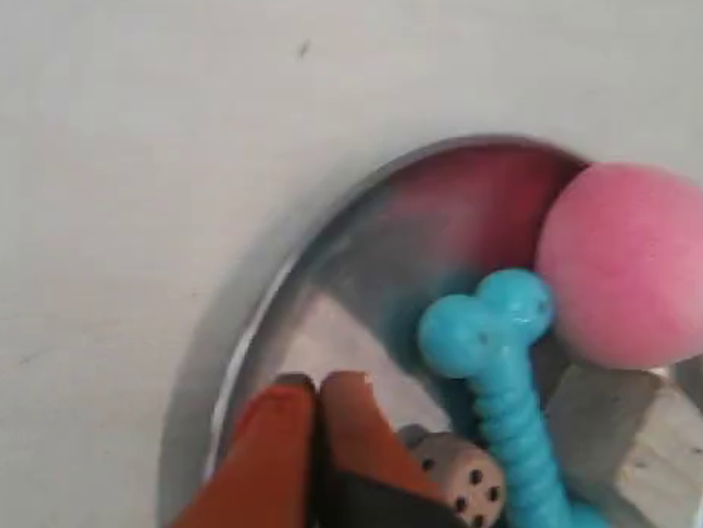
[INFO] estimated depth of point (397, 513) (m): 0.08
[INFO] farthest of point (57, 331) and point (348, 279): point (348, 279)
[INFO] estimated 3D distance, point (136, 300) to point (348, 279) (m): 0.08
